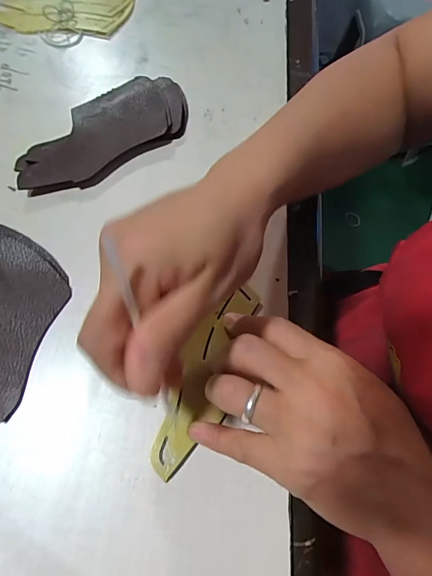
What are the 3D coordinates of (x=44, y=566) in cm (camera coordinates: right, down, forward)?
(-9.4, 15.3, 19.6)

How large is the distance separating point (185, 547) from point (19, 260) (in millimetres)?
216

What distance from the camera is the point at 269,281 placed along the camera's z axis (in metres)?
0.276

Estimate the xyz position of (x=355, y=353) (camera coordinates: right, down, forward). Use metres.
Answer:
(0.129, 0.061, 0.330)

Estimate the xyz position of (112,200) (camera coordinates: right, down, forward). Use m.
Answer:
(-0.086, -0.073, 0.298)

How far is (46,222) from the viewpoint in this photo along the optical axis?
0.285 m

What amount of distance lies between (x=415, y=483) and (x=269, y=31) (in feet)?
1.478

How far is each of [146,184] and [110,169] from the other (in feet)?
0.104

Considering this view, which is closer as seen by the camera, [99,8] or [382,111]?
[382,111]

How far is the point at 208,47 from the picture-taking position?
38.5cm

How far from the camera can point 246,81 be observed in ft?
1.188

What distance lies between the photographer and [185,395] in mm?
233

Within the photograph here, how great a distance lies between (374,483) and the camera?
0.165 metres

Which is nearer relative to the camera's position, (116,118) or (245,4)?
(116,118)

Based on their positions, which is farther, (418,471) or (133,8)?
(133,8)

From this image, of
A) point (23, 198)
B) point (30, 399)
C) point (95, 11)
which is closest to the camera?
point (30, 399)

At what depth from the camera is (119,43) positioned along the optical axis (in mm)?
378

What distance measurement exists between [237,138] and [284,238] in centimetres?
12.8

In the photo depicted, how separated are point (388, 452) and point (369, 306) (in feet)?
0.624

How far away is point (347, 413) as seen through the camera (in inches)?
6.97

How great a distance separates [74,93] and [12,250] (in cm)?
19.4

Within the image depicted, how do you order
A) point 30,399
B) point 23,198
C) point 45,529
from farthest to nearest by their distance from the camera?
1. point 23,198
2. point 30,399
3. point 45,529

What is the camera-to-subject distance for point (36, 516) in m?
0.204
